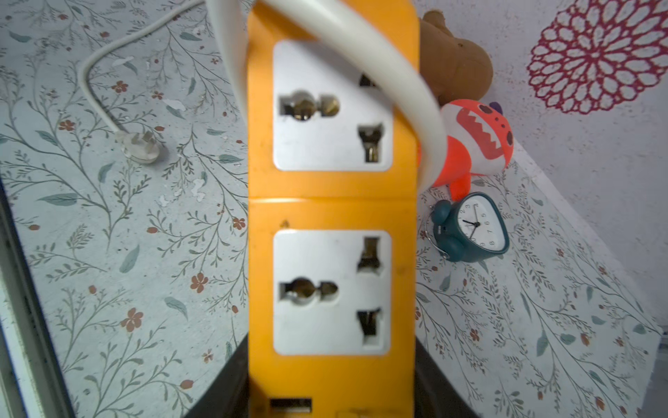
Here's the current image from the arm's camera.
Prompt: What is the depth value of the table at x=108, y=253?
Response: 9.8 inches

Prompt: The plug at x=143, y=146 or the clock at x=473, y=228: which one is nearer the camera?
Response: The plug

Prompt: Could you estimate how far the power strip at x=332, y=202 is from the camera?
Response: 2.8 inches

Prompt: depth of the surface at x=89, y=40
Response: 13.3 inches

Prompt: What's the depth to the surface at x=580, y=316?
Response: 15.1 inches

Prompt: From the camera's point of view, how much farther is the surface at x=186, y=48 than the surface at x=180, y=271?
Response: 4.6 inches

